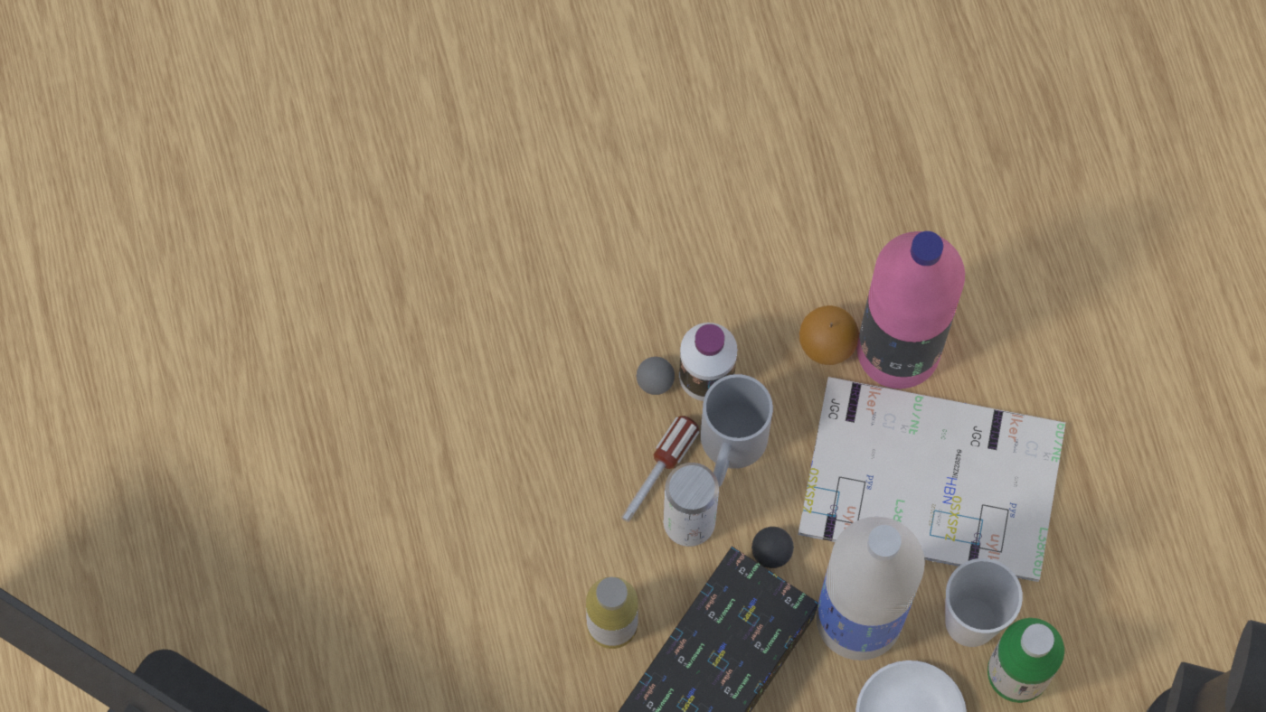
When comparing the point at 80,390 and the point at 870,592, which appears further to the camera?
the point at 80,390

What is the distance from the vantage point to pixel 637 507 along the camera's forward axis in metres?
3.033

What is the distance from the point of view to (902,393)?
3.078 meters

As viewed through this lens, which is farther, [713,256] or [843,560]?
[713,256]

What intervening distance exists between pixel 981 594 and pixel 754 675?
25.4 centimetres

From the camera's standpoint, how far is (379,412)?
3081 mm

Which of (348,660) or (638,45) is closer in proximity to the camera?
(348,660)

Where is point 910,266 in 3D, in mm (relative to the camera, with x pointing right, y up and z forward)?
(264, 86, 2833)

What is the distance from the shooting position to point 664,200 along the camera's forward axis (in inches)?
124.22

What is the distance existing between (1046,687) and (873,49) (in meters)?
0.722

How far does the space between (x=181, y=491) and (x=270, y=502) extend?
93mm

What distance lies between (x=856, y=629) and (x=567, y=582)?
12.67 inches

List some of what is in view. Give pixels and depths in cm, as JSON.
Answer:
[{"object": "bottle", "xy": [910, 309], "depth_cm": 286.5}, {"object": "mug", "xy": [735, 423], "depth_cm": 307.4}]

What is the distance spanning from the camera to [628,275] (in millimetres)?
3129

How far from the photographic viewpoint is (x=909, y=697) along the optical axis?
2985 mm

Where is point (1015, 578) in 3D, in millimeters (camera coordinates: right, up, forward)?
(374, -218, 2911)

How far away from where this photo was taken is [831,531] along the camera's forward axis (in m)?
3.032

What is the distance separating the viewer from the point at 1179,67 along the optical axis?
3204 millimetres
